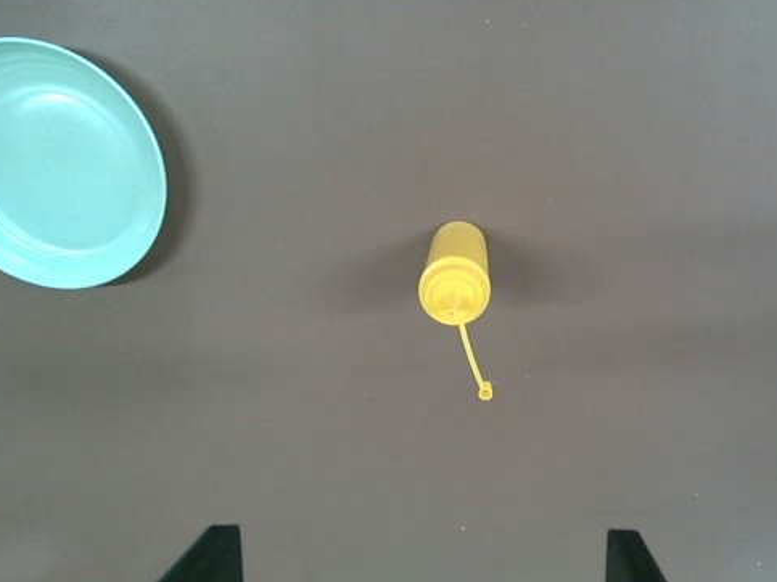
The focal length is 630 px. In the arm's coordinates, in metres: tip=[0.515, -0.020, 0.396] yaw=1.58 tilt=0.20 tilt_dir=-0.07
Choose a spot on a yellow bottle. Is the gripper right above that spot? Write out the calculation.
Yellow bottle: pixel (454, 280)
Going straight down, the gripper lands at: (455, 287)
Offset right in the picture ≈ -0.001 m
Offset up in the picture ≈ 0.004 m
Picture right, in the arm's axes = (cos(yaw), sin(yaw)) = (cos(1.58), sin(1.58)) = (-0.009, 1.000)
Picture up, in the arm's axes = (-sin(yaw), cos(yaw)) = (-1.000, -0.009)
Move = offset right * picture right + offset up * picture up = -0.001 * (-0.009, 1.000) + 0.004 * (-1.000, -0.009) = (-0.004, -0.001) m
Target = tip + move = (0.515, -0.020) + (-0.004, -0.001) = (0.511, -0.021) m
Distance to move = sqrt((-0.004)^2 + (-0.001)^2) = 0.004 m
Lined up (within 0.02 m)? 0.004 < 0.02, so yes
